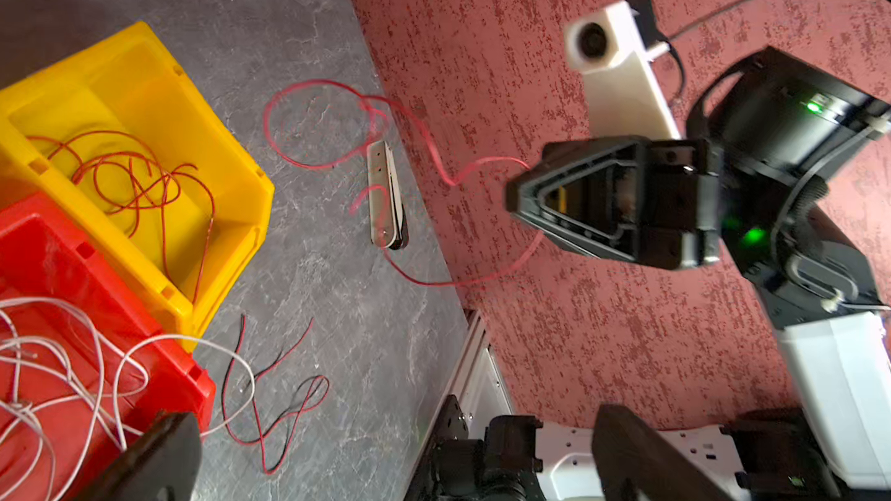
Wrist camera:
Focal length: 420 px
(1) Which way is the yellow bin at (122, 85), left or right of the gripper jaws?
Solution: left
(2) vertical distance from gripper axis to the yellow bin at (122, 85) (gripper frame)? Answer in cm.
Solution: up by 1.7
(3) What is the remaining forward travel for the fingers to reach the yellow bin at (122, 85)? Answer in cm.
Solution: 23.9
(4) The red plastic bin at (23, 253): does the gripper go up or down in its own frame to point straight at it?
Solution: down
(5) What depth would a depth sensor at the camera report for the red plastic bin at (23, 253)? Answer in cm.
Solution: 22.0
